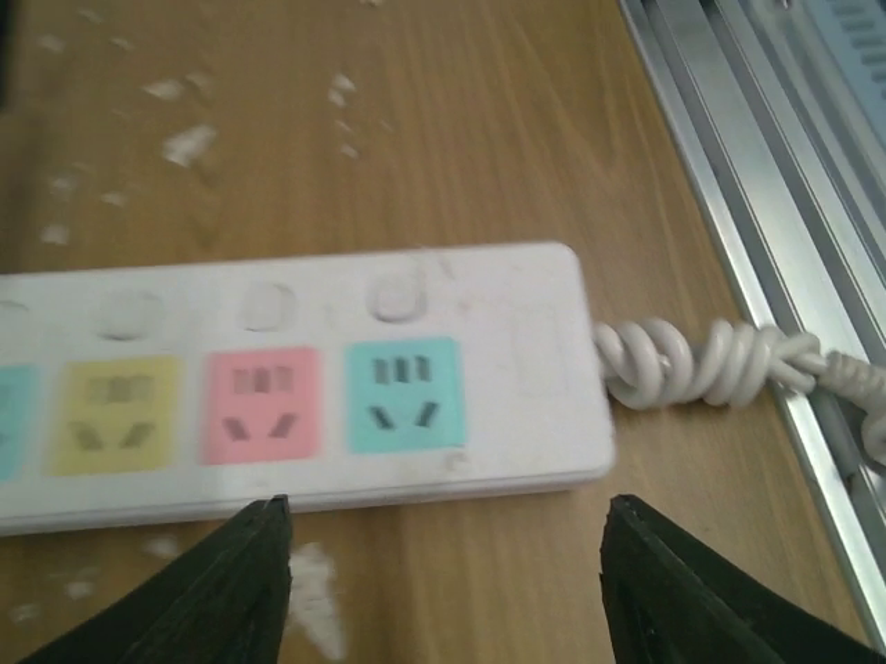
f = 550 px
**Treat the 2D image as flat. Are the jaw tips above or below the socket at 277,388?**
below

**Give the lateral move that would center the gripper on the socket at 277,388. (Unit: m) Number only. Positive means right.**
-0.049

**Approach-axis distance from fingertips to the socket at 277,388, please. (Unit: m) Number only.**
0.067

